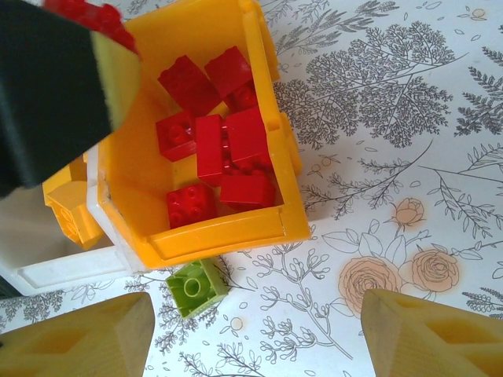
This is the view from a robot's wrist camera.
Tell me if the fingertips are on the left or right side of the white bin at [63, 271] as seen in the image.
Right.

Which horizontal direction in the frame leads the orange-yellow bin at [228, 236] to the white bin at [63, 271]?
Left.

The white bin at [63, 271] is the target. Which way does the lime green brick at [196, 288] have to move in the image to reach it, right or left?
Left.

